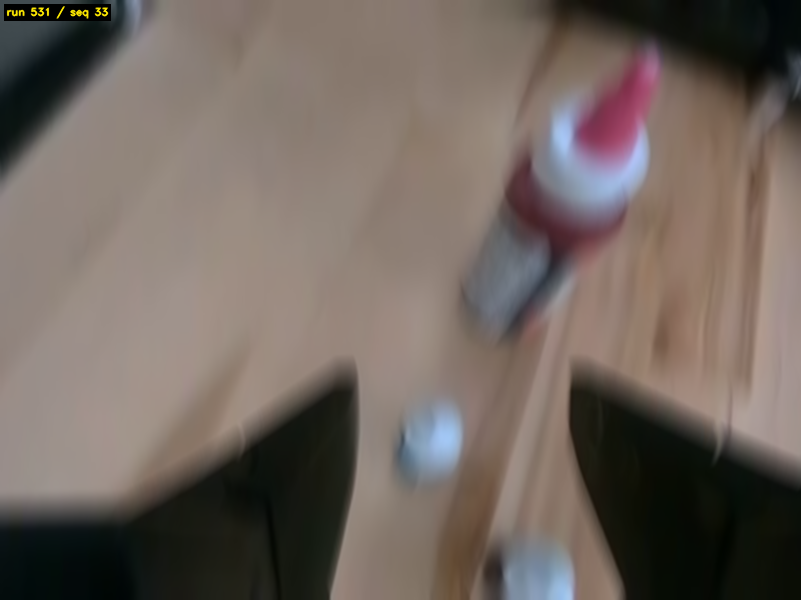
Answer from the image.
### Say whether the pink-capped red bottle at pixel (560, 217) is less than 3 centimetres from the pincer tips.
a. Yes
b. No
b

